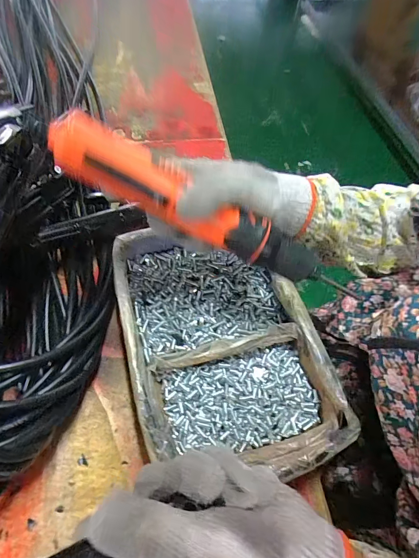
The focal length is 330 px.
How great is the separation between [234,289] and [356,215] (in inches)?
5.73

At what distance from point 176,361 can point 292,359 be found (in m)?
0.12

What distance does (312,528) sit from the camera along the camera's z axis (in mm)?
196

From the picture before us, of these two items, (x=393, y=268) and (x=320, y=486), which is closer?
(x=320, y=486)

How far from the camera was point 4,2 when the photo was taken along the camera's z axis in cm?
58.7

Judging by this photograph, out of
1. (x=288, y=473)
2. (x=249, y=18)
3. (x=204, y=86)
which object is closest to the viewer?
(x=288, y=473)

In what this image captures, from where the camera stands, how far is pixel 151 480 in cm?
20.4

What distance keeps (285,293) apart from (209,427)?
0.15m

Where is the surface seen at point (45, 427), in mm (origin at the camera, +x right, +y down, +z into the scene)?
(-132, 120, 266)

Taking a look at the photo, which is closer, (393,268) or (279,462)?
(279,462)

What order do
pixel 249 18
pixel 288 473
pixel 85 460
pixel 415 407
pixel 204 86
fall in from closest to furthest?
pixel 415 407, pixel 288 473, pixel 85 460, pixel 204 86, pixel 249 18

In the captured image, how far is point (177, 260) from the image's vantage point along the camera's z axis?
37.4 centimetres

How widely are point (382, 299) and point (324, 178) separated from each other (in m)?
0.13

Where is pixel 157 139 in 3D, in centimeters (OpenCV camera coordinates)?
(-8.1, -21.8, 51.6)

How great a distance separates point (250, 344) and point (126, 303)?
124 millimetres

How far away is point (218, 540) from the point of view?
17.5cm

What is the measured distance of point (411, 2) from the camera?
5.538ft

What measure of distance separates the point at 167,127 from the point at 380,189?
346 mm

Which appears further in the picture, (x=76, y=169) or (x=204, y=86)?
(x=204, y=86)

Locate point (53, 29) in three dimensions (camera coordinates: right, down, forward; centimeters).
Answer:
(-27.3, -43.9, 57.8)

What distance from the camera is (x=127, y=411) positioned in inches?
12.54

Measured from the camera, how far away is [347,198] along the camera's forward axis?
30.3cm

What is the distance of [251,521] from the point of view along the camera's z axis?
0.19 metres
